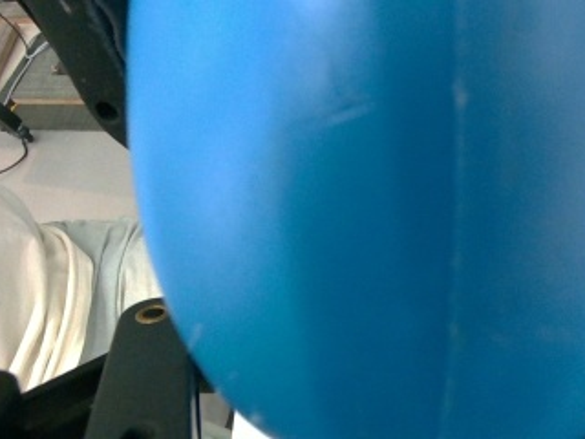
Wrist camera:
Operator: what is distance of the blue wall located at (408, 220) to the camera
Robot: 4.7 centimeters
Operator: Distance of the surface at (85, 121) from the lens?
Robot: 136.6 centimeters
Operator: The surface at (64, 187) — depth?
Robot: 124.9 centimeters
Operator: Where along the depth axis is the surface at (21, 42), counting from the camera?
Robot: 159.8 centimeters
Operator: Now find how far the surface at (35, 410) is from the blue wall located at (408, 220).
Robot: 7.1 centimeters
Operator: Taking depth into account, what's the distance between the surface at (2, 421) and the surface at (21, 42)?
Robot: 196.5 centimeters
